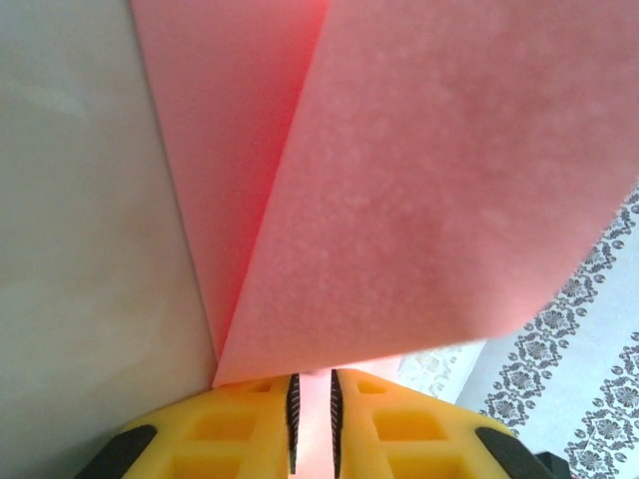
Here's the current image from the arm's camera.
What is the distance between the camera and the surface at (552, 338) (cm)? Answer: Around 64.2 cm.
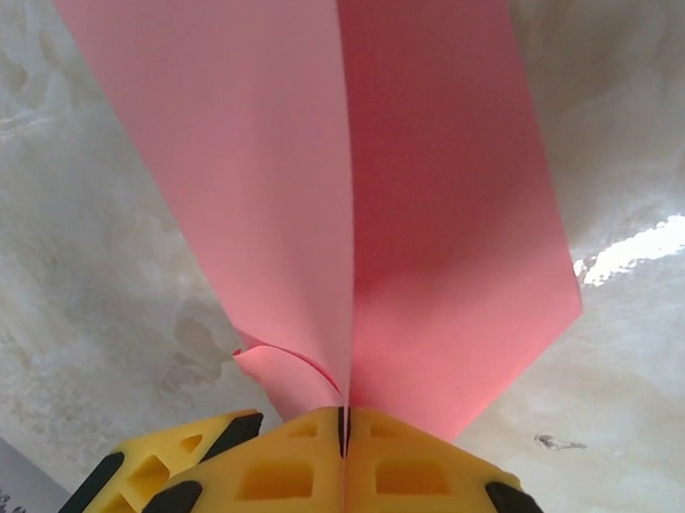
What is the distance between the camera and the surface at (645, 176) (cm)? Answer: Around 7.5 cm.
